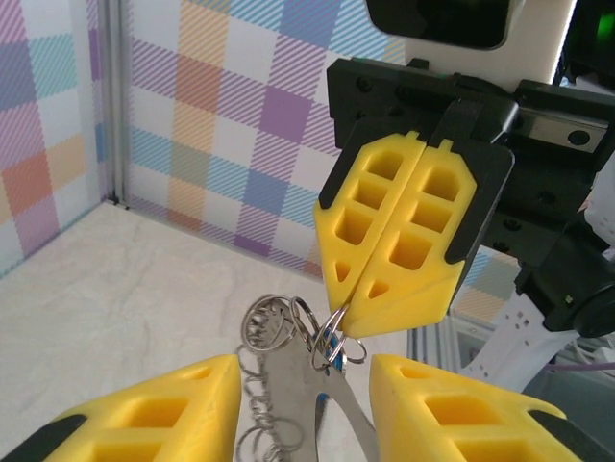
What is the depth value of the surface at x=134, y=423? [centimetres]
6.9 centimetres
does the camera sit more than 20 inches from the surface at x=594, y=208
no
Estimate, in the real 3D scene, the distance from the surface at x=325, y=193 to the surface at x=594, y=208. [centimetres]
31.0 centimetres
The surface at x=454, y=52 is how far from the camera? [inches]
5.4 inches
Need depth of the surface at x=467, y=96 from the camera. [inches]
5.0 inches
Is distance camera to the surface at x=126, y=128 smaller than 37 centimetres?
no
